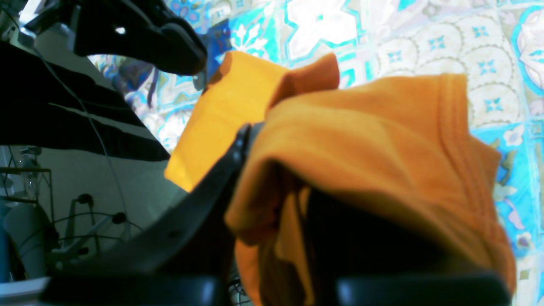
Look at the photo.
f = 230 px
From the look of it, pixel (154, 47) is 189mm from the camera.
Measured in 3D, the distance from pixel (154, 47) to pixel (170, 34) is 17mm.
From the viewpoint of this photo, pixel (20, 182) is 1759mm away.
Pixel (248, 109) and pixel (170, 34) differ in depth, and the closer of them is pixel (170, 34).
From the look of it, pixel (208, 136) is 238mm from the camera.
